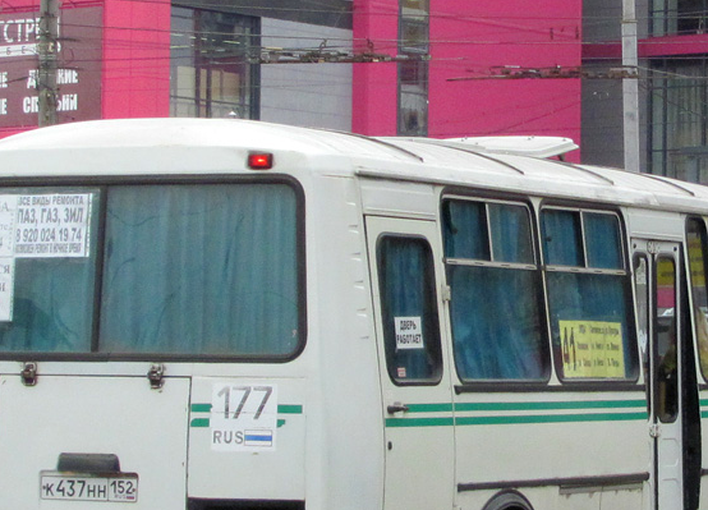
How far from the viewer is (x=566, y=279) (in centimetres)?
947

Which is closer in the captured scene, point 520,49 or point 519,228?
point 519,228

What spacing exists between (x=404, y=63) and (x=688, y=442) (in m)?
47.7

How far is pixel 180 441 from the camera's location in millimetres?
7771

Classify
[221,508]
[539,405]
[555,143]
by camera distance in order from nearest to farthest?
[221,508] < [539,405] < [555,143]

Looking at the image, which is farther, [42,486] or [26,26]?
[26,26]

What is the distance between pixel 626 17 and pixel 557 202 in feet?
73.7

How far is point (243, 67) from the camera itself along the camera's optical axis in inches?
2103

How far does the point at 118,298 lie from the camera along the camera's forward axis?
810 centimetres

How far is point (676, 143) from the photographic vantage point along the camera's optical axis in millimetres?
68142

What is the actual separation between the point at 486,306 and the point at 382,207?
3.07 feet

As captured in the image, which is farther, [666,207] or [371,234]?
[666,207]

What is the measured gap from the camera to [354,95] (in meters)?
56.0

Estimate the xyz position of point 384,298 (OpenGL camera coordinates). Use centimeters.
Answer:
(12, -18, -807)

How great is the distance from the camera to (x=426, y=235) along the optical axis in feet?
27.7

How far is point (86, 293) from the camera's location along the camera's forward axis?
8153 millimetres

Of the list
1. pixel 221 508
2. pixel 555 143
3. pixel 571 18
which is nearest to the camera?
pixel 221 508

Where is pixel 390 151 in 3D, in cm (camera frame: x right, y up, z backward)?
(16, 45, -852)

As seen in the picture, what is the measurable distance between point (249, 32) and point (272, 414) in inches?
1817

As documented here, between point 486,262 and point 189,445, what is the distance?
6.01 feet

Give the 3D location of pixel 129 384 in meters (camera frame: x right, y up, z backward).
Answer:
(-0.91, -0.53, -7.93)

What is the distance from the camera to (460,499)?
8.40 meters

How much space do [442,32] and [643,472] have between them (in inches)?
1880
